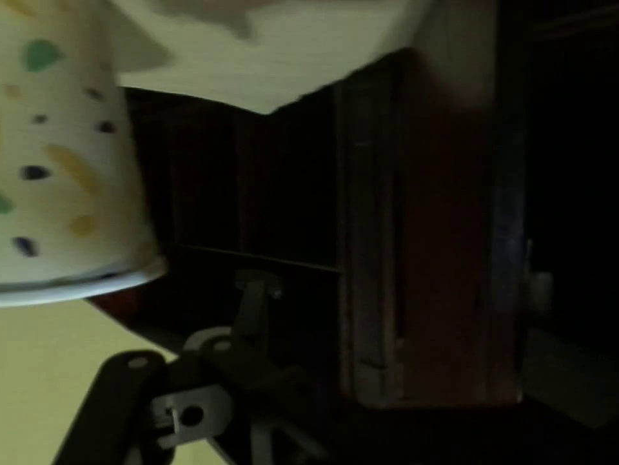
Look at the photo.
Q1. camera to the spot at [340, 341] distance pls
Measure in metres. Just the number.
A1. 0.328

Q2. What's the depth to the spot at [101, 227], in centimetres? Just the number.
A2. 16.4

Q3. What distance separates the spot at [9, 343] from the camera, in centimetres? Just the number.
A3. 85.4

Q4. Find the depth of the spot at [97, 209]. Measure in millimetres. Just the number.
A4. 164

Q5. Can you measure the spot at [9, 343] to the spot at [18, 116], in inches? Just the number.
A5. 34.2

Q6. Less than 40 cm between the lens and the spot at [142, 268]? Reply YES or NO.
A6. YES.

